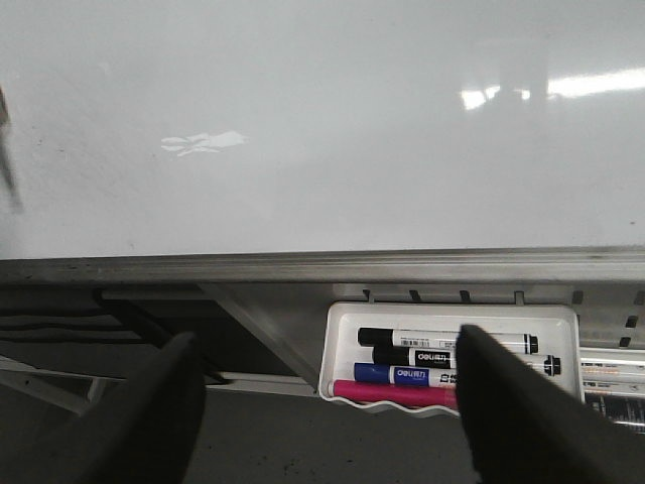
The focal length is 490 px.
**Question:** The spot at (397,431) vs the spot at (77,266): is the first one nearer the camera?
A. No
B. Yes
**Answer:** A

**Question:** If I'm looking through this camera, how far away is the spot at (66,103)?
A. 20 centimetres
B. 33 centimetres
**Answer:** B

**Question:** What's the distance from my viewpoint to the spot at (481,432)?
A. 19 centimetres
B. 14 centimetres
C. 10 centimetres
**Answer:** C

